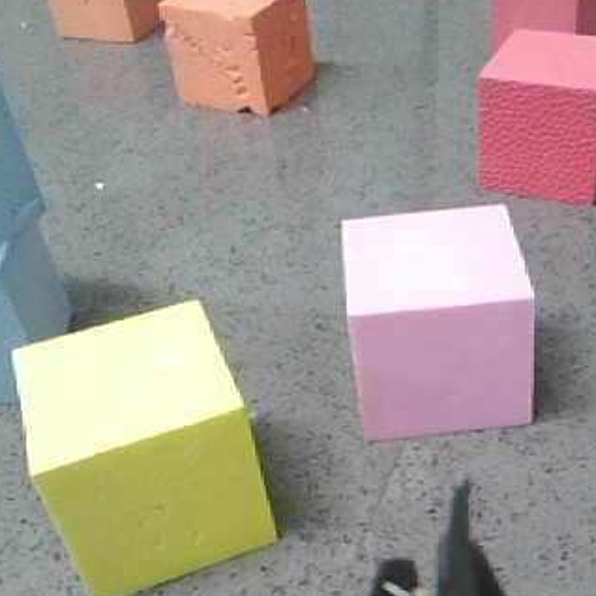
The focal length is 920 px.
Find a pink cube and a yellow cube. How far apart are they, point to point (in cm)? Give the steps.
Pink cube: pixel (437, 287), depth ~ 31.0 cm
Yellow cube: pixel (143, 450), depth ~ 26.3 cm
Offset in the image plane ~ 9.9 cm
Depth offset = 31.0 - 26.3 = 4.7 cm
Total distance = sqrt(offset in the image plane**2 + depth offset**2) = sqrt(9.9**2 + 4.7**2) = 11.0 cm
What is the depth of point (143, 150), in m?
0.527
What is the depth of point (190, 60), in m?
0.549
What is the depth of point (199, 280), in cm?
42.7
